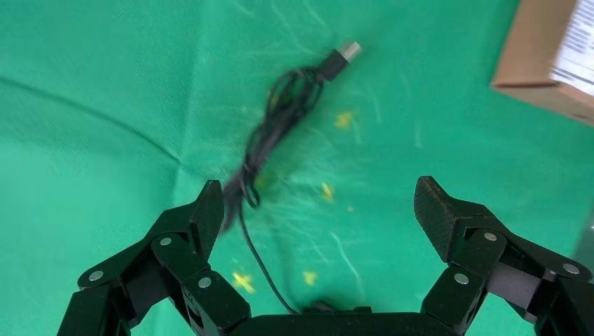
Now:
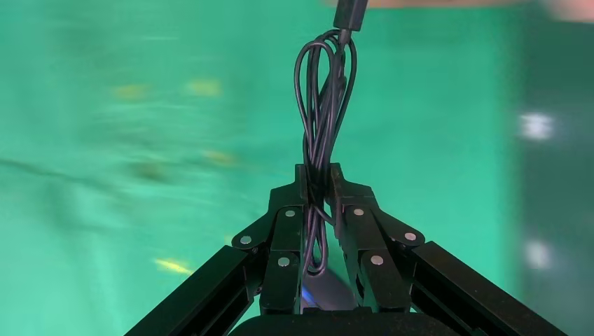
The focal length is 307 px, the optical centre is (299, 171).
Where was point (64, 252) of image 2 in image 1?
hidden
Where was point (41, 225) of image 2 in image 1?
[153, 197]
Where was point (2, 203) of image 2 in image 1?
[128, 163]
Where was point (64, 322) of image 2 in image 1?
hidden
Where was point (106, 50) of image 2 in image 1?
[287, 47]
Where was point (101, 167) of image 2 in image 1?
[231, 160]
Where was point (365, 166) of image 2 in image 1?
hidden
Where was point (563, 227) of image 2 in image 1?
out of view
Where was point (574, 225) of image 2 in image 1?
out of view
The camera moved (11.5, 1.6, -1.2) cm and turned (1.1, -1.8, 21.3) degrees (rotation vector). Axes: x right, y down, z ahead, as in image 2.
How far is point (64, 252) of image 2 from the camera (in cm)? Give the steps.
Same point in image 1: hidden, so can't triangulate
Depth ~ 23.9 cm
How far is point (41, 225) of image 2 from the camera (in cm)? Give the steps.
Same point in image 1: (153, 197)
Lens distortion: small
Corrected for the turn = (153, 197) rotated by (-1.1, 1.8, -21.3) degrees = (184, 251)
Disparity in x = 184 - 41 = 143 px
Pixels from centre = 184 - 299 = -115 px
Depth = (focal length * move right - pixels from centre * move ahead) / disparity = (307 * 11.5 - (-115) * (-1.2)) / 143 = (3530.5 - 138) / 143 = 3392.5 / 143 = 23.7 cm
